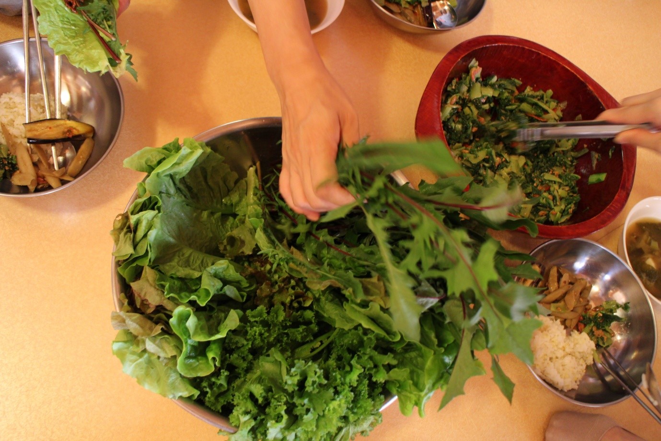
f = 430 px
<question>Would a 200 millimeters slot accommodate the red lacquered bowl at x=563, y=89 widthwise?
(A) No (B) Yes</question>
<answer>A</answer>
<question>Across, is the sliced eggplant at x=56, y=130 bigger than 40 millimeters?
(A) No (B) Yes</question>
<answer>A</answer>
<question>Estimate the distance that separates the sliced eggplant at x=56, y=130 and the red lacquered bowl at x=563, y=89.
(A) 352 millimeters (B) 109 millimeters (C) 633 millimeters (D) 195 millimeters</question>
<answer>C</answer>
<question>Figure out the length of the sliced eggplant at x=56, y=130.
(A) 77 millimeters (B) 53 millimeters</question>
<answer>A</answer>
<question>I need to know which of the red lacquered bowl at x=563, y=89 and the sliced eggplant at x=56, y=130 is farther from the camera.
(A) the red lacquered bowl (B) the sliced eggplant</question>
<answer>A</answer>
